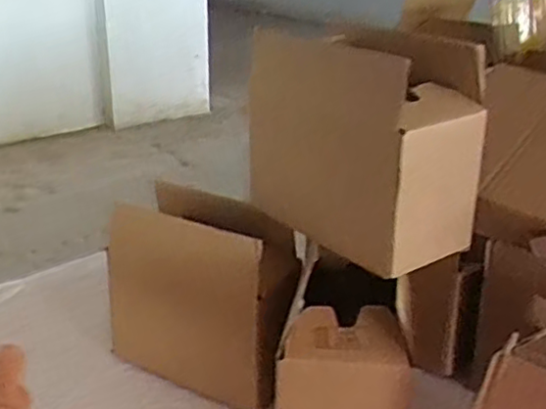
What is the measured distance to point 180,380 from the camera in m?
0.639

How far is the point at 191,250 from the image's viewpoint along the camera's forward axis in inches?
23.33

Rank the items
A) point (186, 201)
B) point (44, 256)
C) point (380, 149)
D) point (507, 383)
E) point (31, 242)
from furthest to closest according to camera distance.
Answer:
point (31, 242)
point (44, 256)
point (186, 201)
point (380, 149)
point (507, 383)

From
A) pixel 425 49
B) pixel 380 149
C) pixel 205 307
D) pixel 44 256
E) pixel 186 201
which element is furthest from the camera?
pixel 44 256

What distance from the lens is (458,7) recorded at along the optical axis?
1237 millimetres

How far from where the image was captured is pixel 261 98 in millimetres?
599

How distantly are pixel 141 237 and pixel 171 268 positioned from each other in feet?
0.134

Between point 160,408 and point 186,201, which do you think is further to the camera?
point 186,201

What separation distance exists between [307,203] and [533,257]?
0.188 metres

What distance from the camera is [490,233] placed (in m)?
0.575

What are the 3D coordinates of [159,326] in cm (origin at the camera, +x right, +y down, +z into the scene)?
(-10.6, 11.4, 64.0)

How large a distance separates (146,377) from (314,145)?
0.932 feet

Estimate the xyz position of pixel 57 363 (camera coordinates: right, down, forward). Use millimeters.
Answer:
(-215, 158, 681)

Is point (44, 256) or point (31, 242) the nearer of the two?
point (44, 256)

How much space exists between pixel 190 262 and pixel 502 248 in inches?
10.43

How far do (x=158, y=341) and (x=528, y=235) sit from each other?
344 millimetres

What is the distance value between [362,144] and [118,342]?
33.5 cm

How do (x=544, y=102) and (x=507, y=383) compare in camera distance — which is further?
(x=544, y=102)

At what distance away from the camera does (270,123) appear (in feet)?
1.958

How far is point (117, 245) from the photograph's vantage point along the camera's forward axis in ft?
2.105

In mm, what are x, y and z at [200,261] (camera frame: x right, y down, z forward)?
(-63, 49, 590)

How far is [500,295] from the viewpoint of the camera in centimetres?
59.8

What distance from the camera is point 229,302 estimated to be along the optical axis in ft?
1.903
